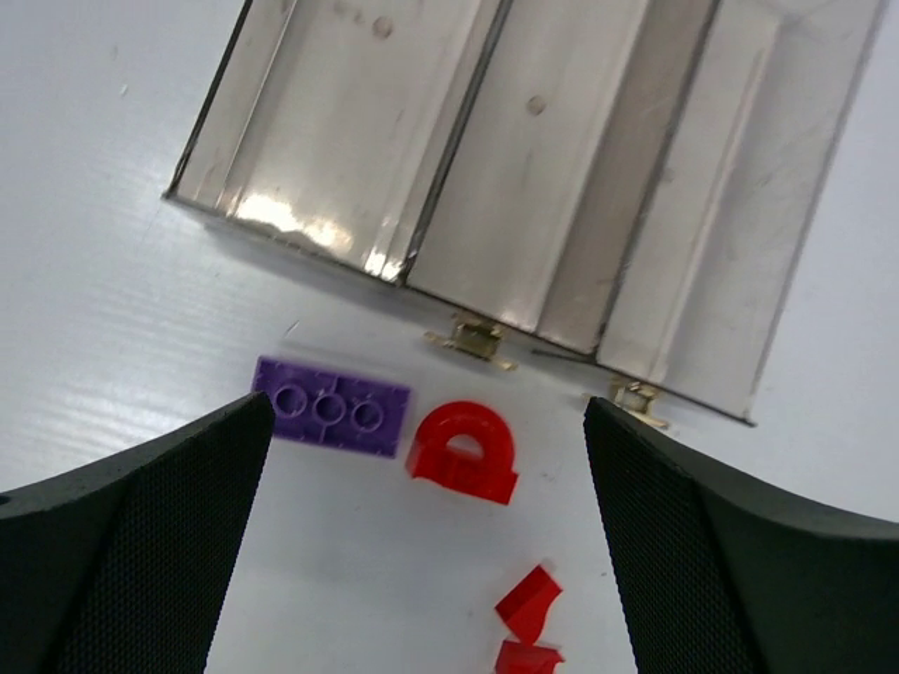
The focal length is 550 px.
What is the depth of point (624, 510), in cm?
11.6
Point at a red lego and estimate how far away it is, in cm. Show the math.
Position in the image: (526, 604)
Opposite edges: (510, 629), (556, 583)
Size in pixels = sqrt((556 - 510)^2 + (629 - 583)^2) = 65 px
True size ≈ 3.0 cm
Depth = focal length * true size / size in pixels = 550 * 3.0 / 65 = 25.4 cm
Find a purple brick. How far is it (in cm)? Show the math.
Position in the image: (339, 410)
Opposite edges: (320, 444), (335, 373)
Size in pixels = sqrt((335 - 320)^2 + (444 - 373)^2) = 73 px
True size ≈ 3.0 cm
Depth = focal length * true size / size in pixels = 550 * 3.0 / 73 = 22.6 cm
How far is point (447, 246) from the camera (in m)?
0.25
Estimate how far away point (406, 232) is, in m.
0.25
